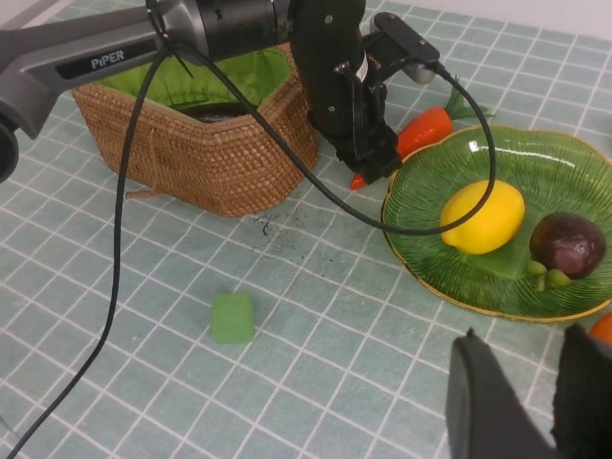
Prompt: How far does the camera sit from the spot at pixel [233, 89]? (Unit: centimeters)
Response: 43.2 centimeters

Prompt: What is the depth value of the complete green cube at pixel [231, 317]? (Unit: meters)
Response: 0.532 meters

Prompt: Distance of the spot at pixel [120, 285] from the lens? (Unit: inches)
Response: 24.0 inches

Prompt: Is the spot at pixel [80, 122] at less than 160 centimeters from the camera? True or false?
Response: True

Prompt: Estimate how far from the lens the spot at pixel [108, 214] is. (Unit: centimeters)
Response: 68.0 centimeters

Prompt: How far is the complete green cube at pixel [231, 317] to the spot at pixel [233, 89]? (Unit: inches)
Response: 8.3 inches

